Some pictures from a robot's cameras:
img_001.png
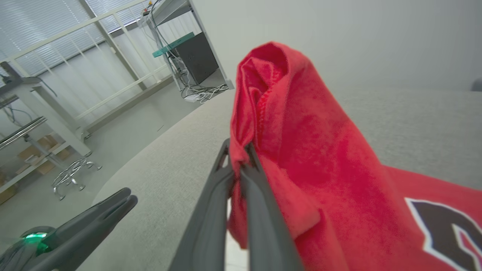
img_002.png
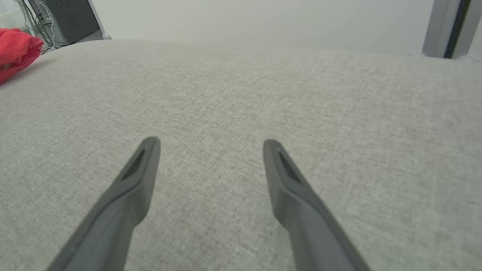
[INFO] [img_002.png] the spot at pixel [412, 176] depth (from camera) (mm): 122
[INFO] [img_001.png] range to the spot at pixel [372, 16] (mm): 449
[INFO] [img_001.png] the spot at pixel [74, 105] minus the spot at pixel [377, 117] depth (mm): 2027
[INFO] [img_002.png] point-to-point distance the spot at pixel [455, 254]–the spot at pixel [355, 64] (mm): 168
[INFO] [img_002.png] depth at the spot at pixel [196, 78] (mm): 234
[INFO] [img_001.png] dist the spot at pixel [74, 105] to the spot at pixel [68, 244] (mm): 2930
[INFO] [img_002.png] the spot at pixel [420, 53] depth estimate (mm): 475
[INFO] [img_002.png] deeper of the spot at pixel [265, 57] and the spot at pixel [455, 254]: spot at pixel [265, 57]
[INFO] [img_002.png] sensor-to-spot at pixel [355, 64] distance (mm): 227
